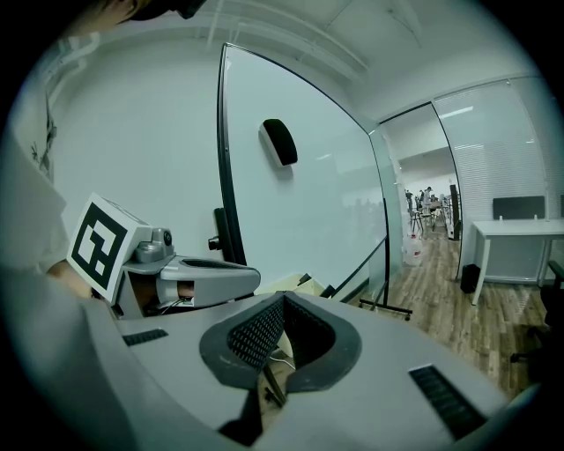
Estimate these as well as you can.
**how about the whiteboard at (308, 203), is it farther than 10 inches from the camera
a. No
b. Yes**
b

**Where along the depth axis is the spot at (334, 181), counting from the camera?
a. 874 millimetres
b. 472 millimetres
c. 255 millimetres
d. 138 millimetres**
b

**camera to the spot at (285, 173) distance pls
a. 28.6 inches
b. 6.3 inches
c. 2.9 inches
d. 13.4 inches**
d

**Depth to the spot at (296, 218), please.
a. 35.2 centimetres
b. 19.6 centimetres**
a

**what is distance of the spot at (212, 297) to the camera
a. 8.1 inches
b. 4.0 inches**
b

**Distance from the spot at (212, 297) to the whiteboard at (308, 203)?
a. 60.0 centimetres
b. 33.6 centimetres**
b

